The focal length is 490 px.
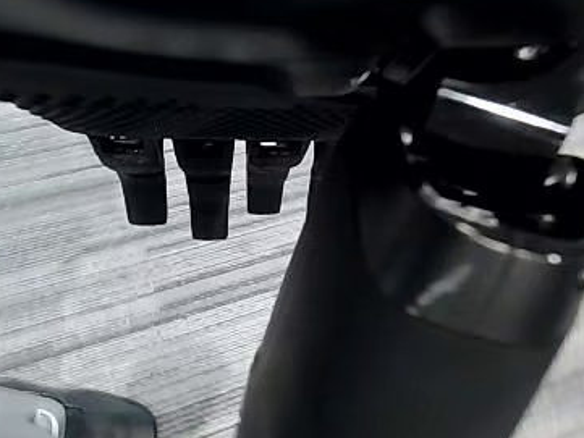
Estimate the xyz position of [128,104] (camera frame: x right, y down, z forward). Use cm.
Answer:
(-2.5, -1.8, 7.5)

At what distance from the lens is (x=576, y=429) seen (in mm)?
688

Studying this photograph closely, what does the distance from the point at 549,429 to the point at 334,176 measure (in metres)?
0.753

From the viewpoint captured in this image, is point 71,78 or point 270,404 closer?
point 71,78

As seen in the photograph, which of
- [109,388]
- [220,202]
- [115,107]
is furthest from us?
[109,388]

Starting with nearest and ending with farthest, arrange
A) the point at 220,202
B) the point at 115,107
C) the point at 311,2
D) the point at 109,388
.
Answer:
the point at 311,2 < the point at 115,107 < the point at 220,202 < the point at 109,388

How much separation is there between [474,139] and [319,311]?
3.2cm

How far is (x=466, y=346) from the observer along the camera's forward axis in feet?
0.205

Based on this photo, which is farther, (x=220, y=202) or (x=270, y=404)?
(x=220, y=202)

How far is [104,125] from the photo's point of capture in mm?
84

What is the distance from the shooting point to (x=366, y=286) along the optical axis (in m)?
0.065

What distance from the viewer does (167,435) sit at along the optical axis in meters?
0.562

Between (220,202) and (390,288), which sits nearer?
(390,288)

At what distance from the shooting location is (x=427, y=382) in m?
0.066

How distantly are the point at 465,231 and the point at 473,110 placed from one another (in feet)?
0.049

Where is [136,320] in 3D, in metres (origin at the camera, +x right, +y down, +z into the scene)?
(-0.188, 0.123, 0.576)

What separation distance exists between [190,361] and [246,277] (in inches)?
4.83

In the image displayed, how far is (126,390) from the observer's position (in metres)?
0.561

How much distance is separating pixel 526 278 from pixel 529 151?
1.6 centimetres

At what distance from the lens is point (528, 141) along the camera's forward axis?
0.205 ft

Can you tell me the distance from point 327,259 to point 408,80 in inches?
1.05

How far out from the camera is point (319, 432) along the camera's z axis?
7.7 cm

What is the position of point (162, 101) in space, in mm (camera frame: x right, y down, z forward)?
(-19, -17, 72)
